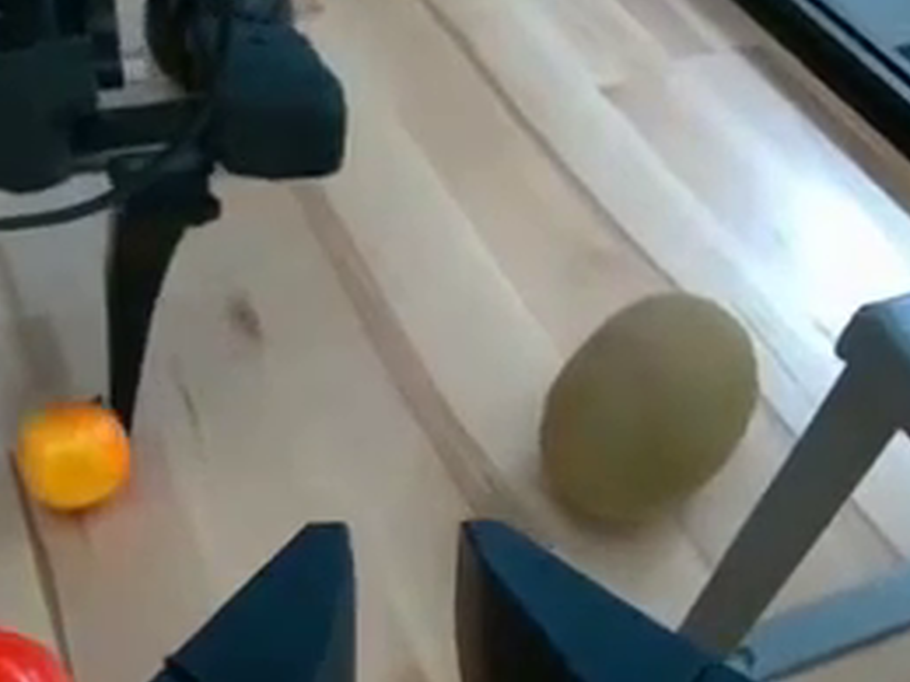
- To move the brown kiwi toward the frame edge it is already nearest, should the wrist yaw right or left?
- Left
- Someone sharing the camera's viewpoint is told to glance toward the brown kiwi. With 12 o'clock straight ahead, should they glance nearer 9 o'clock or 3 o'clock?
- 3 o'clock
